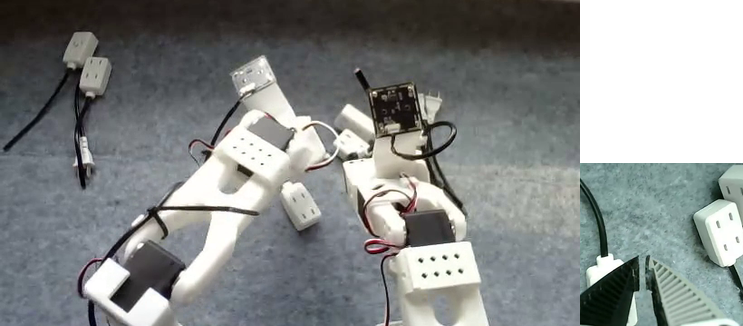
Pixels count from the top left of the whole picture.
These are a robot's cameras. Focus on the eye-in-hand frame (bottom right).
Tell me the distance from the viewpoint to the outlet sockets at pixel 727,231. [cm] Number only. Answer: 16.6
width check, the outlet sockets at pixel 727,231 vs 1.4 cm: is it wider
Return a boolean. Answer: True
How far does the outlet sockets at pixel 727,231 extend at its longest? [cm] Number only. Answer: 5.3
